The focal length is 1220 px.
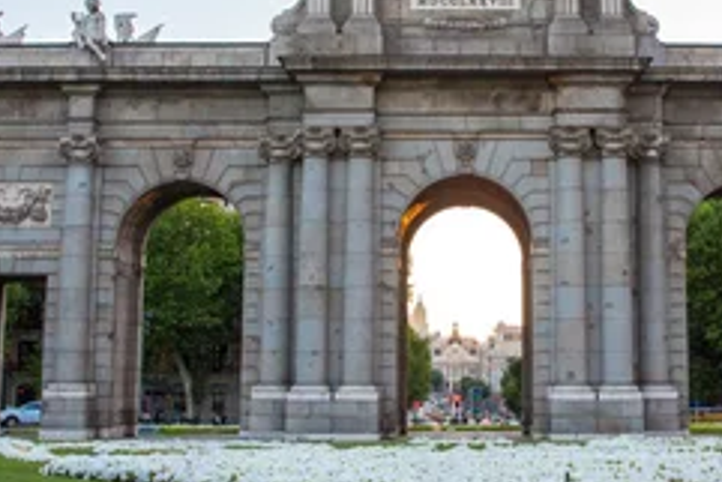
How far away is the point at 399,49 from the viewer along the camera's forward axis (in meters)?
35.3

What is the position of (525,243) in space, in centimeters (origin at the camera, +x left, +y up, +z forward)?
(-527, -9, 3848)

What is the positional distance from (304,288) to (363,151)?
13.9 feet

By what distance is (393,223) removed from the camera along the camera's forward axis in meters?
35.3

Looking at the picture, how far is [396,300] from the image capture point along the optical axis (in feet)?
118

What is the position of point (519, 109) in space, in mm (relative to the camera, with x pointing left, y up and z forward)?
(-4636, 3848, 35137)

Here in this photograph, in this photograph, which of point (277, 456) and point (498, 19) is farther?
point (498, 19)

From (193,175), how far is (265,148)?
2.43 m

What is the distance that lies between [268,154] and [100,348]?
25.0 feet

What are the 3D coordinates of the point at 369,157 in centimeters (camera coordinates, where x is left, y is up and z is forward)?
(-29, 240, 3475)

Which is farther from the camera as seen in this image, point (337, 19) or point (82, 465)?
point (337, 19)

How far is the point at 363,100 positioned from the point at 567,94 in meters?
5.80

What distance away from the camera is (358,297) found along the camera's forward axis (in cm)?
3427

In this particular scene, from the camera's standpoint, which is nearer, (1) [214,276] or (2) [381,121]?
(2) [381,121]

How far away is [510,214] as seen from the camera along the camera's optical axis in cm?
3889

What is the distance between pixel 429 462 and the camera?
71.0ft

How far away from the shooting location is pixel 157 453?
2542cm

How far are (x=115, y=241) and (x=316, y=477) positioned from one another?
2022 cm

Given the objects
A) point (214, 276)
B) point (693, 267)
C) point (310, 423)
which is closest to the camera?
point (310, 423)

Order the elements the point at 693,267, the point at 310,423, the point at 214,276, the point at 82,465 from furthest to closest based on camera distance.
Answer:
1. the point at 214,276
2. the point at 693,267
3. the point at 310,423
4. the point at 82,465

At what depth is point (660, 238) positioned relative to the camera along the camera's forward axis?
1371 inches

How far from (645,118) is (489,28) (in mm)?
5278

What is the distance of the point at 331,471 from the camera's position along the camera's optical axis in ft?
64.8
